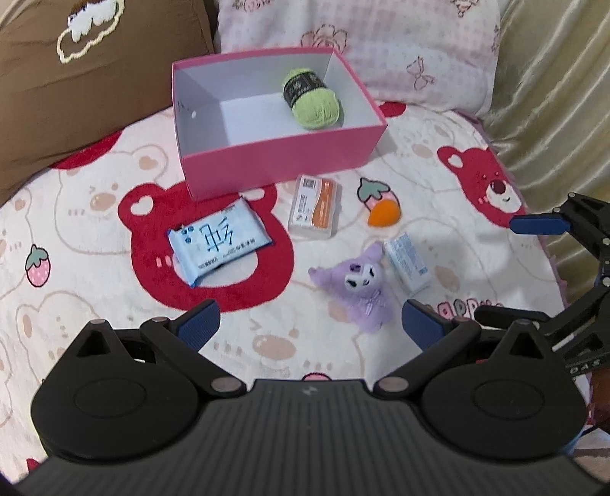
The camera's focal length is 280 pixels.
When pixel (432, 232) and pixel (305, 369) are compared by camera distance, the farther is pixel (432, 232).
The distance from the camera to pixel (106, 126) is 38 centimetres.
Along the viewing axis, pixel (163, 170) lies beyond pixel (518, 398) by 36 centimetres.
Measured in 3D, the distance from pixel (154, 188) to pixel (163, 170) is 3 centimetres.
